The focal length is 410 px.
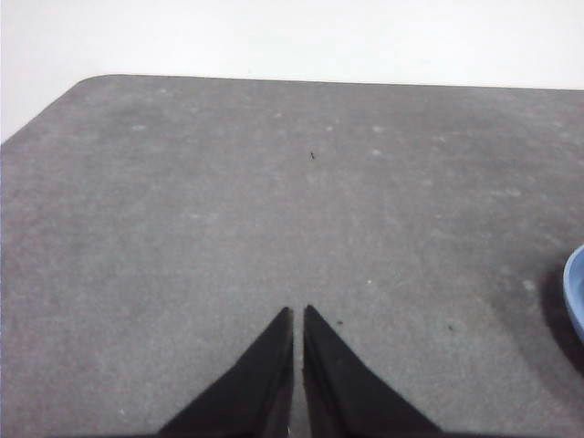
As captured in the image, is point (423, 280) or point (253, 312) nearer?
point (253, 312)

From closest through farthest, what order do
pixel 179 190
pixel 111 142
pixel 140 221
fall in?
pixel 140 221
pixel 179 190
pixel 111 142

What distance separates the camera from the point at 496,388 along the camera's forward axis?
23.6 centimetres

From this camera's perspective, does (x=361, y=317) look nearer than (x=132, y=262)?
Yes

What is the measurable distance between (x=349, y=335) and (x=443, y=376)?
0.191ft

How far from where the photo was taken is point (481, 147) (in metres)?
0.512

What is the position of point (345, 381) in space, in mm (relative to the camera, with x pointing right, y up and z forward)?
(9, -32, 81)

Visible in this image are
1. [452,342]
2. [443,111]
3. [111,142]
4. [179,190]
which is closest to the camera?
[452,342]

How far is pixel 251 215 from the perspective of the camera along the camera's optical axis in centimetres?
36.8

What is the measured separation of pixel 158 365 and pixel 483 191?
13.57 inches

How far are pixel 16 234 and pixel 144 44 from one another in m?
0.431

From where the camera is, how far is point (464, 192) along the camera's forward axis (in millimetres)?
420

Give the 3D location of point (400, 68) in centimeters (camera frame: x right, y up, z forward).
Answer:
(16.9, 25.2, 69.4)

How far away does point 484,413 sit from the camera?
223mm

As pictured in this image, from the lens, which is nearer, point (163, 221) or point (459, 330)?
point (459, 330)

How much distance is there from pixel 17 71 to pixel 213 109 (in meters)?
0.350

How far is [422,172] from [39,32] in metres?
0.608

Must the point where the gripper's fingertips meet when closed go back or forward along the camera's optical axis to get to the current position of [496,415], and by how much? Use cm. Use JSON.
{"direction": "forward", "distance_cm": 9.9}

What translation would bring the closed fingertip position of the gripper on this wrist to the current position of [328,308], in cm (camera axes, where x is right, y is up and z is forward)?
(1.9, -3.1, 15.7)

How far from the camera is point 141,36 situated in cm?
64.8

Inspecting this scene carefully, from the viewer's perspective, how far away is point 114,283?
11.50 inches

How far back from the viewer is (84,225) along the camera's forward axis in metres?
0.345

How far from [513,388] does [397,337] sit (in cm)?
6.9

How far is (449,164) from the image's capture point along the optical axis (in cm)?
46.9

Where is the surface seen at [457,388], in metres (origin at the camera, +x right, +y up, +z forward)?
(0.089, -0.095, 0.235)

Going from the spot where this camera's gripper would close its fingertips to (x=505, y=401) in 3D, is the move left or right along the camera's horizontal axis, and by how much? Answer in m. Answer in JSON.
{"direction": "right", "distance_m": 0.113}

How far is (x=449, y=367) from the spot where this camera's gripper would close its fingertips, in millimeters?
162
